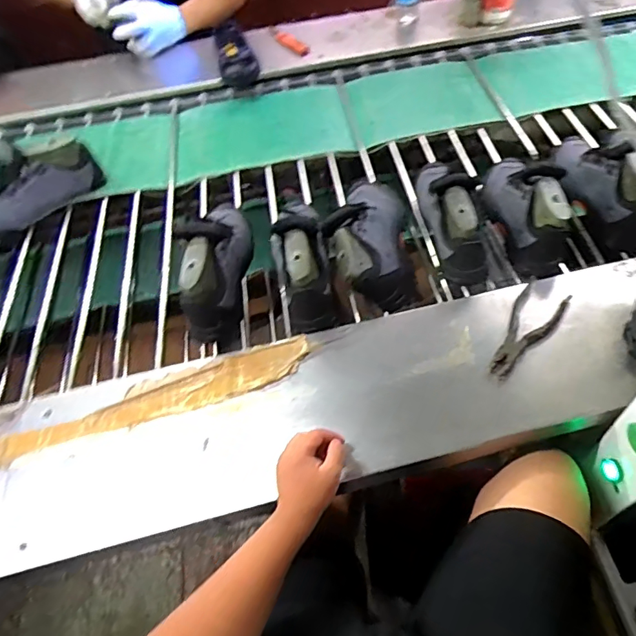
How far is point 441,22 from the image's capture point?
1.388 meters

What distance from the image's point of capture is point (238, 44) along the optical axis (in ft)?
4.647

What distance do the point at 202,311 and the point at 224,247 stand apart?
0.375 feet

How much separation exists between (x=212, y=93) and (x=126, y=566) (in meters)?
1.286

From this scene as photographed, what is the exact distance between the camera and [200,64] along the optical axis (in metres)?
1.487

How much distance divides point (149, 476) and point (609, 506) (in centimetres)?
65.9

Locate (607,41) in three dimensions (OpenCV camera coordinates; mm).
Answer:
(856, -818, 1275)

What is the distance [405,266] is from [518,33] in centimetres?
107.8

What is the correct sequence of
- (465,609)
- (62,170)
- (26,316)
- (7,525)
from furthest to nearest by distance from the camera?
(26,316) > (62,170) > (7,525) > (465,609)

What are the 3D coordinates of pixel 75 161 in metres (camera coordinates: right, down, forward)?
(-0.504, -0.338, 1.126)

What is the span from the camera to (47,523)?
0.693 meters

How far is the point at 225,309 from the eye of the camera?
831 mm

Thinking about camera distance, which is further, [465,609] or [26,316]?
[26,316]

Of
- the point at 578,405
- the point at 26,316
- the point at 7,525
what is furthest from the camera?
the point at 26,316

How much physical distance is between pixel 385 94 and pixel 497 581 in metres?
1.165

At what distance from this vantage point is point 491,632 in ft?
1.675

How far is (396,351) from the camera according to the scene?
726 millimetres

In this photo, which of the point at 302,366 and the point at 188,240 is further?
the point at 188,240

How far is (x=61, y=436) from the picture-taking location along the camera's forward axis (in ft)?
2.490

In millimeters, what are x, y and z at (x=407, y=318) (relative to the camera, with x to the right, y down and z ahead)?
(150, 0, 758)

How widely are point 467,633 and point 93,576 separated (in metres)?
1.164

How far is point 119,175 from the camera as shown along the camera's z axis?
1.189 metres

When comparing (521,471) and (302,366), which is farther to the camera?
(302,366)
